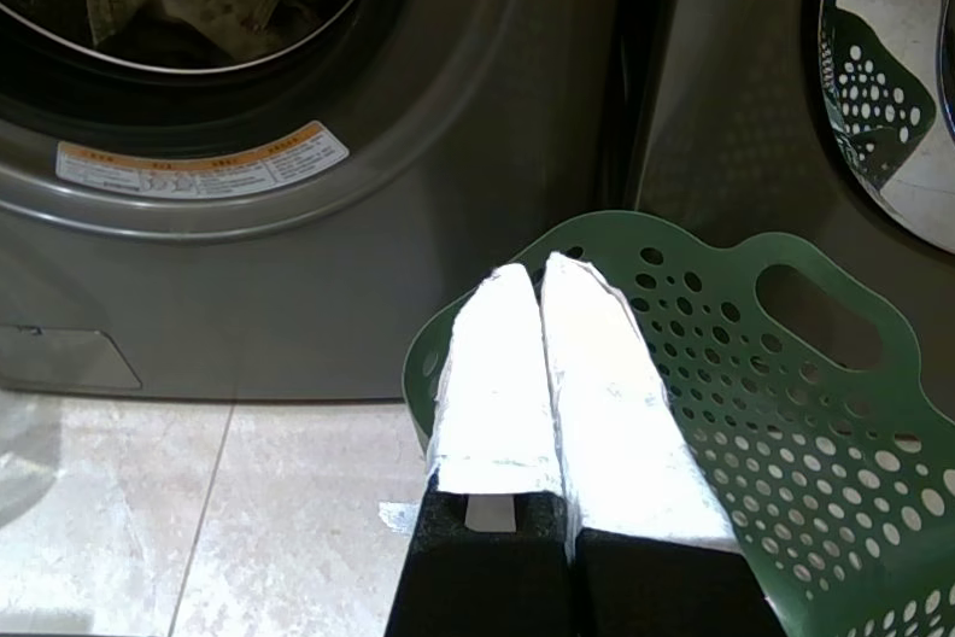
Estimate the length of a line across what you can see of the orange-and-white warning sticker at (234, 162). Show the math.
Real span ≈ 24.1 cm
Endpoints: (59, 177), (349, 153)
Span in the image = √((349 − 59)² + (177 − 153)²) = 291 px
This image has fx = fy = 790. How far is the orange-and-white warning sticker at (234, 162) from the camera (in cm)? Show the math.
Distance = focal length × real span ÷ span in the image = 790 × 24.1 ÷ 291 = 65.4 cm
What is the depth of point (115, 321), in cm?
74.6
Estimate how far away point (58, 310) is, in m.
0.739
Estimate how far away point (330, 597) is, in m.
0.749
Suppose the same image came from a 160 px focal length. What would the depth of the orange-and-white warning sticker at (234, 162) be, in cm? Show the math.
Distance = focal length × real span ÷ span in the image = 160 × 24.1 ÷ 291 = 13.3 cm
